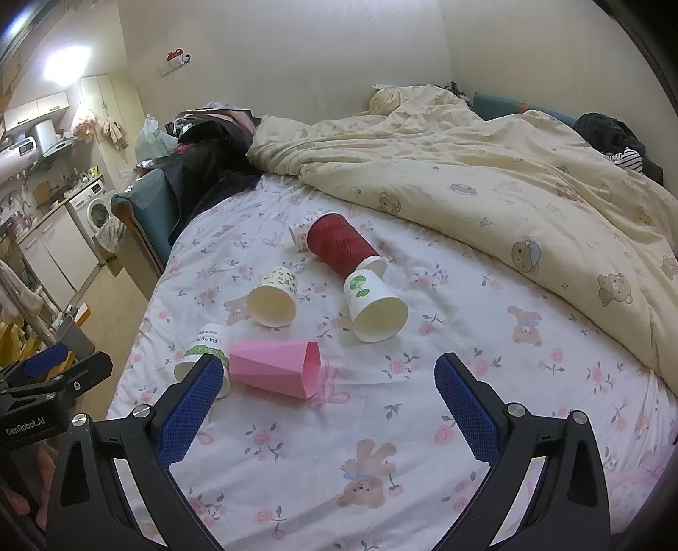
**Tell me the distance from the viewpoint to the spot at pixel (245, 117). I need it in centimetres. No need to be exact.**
106 centimetres.

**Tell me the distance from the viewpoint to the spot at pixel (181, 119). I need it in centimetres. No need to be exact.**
101 centimetres.

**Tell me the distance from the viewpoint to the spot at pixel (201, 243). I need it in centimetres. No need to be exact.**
56 centimetres.

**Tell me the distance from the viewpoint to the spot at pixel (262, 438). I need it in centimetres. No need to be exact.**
24 centimetres.

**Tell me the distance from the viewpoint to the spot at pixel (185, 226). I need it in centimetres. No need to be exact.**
64 centimetres.

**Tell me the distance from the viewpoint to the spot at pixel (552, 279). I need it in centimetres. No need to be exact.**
26 centimetres.

